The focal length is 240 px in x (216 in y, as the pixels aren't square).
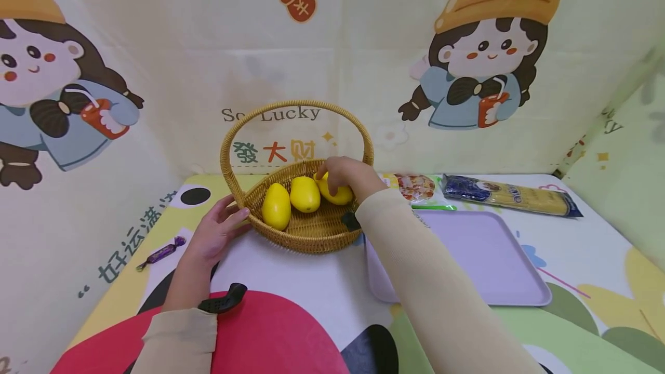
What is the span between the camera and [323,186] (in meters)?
0.537

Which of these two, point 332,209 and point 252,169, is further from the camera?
point 252,169

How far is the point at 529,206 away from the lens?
1.768ft

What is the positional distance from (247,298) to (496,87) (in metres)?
0.666

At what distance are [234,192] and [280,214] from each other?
10.2cm

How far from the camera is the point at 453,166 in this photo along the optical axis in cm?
63.1

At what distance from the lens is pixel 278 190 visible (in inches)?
20.18

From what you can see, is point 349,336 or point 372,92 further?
point 372,92

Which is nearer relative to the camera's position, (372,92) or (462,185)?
(372,92)

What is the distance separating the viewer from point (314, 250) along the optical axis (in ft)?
1.498

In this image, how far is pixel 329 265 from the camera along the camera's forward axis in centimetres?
44.8

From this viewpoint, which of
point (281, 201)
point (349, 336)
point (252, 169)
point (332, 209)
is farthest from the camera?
point (252, 169)

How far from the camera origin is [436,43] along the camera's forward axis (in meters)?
0.450

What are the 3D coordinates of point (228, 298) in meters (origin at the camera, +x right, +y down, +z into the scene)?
(-0.154, 0.183, 0.353)

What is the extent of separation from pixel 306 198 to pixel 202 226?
198 millimetres

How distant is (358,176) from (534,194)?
18.09 inches

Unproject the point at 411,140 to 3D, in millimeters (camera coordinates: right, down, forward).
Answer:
(192, -125, 588)

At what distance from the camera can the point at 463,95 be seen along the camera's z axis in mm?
514

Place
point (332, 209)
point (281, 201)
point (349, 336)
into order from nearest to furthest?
point (349, 336) < point (281, 201) < point (332, 209)

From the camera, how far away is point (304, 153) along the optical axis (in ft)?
2.007

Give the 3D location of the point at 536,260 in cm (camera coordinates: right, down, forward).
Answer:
(38.3, 15.5, 45.4)

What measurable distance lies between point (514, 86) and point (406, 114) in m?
0.226

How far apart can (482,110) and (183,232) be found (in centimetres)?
71.4
